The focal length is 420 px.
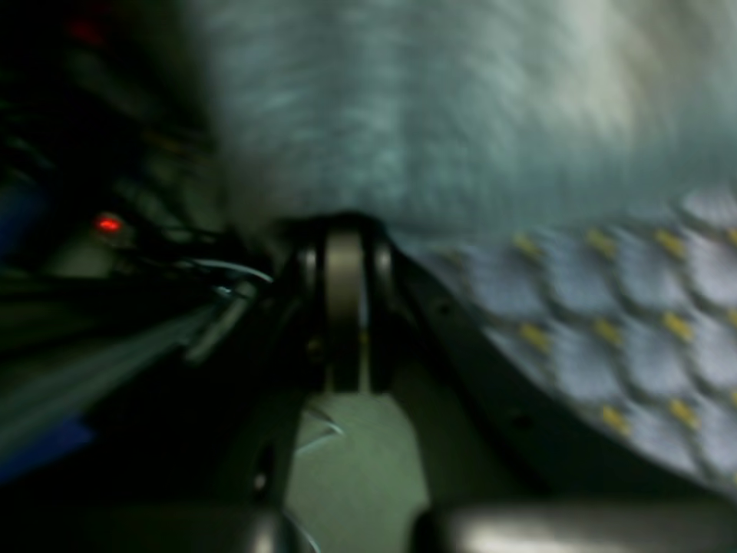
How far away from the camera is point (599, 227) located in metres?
0.14

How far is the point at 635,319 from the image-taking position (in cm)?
14.0

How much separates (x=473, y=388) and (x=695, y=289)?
127 mm

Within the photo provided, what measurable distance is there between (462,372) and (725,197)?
143 millimetres

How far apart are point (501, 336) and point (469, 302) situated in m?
0.01

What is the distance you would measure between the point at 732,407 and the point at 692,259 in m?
0.05

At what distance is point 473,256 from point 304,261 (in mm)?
55

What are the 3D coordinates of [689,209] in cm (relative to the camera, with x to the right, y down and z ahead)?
(10.9, -2.3, 14.5)

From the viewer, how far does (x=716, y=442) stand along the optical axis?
146 millimetres

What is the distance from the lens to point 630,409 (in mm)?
139

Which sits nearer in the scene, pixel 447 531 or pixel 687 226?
pixel 447 531

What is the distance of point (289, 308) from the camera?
84 mm

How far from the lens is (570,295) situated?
0.442 feet

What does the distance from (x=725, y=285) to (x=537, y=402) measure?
0.13 metres

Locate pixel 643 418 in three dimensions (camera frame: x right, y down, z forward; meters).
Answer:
(0.091, 0.047, 0.140)

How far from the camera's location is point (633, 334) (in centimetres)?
14.0

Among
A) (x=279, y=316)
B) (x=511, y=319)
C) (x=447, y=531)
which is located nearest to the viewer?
(x=447, y=531)

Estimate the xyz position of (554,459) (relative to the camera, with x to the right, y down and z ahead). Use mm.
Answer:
(23, 22, 52)

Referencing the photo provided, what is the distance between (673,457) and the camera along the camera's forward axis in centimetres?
14.2

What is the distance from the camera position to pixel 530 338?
0.13 metres

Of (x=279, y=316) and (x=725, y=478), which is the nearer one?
(x=279, y=316)

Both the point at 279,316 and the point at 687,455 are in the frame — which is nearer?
the point at 279,316

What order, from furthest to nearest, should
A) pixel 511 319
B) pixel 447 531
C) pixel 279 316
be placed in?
1. pixel 511 319
2. pixel 279 316
3. pixel 447 531
